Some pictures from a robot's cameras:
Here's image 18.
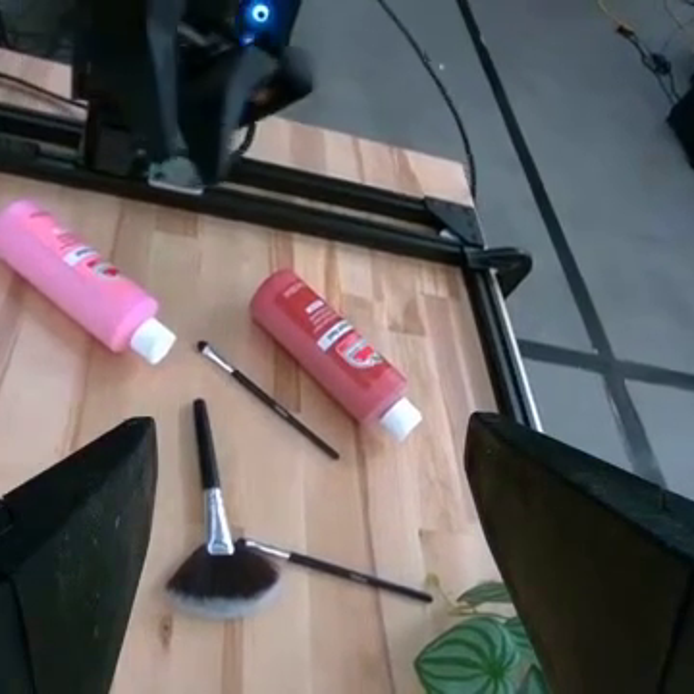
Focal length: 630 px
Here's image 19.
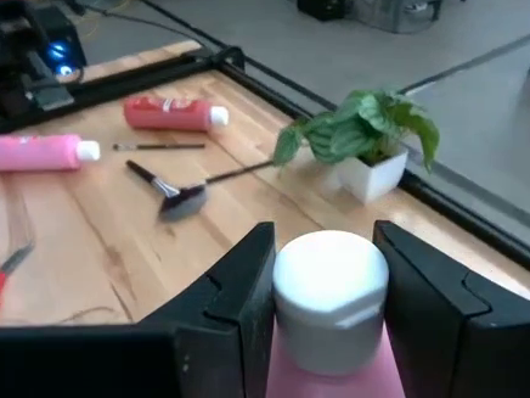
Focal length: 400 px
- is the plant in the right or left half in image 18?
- Right.
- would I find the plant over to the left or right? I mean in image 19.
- Right.
